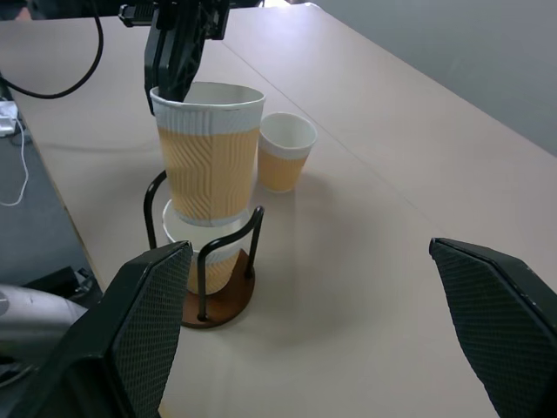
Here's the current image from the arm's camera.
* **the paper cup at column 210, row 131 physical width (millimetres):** 60
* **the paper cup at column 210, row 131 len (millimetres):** 102
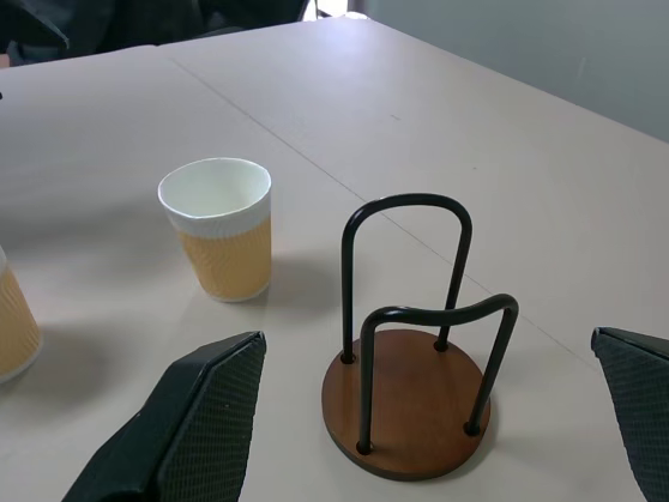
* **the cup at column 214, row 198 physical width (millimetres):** 60
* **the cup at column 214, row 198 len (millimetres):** 99
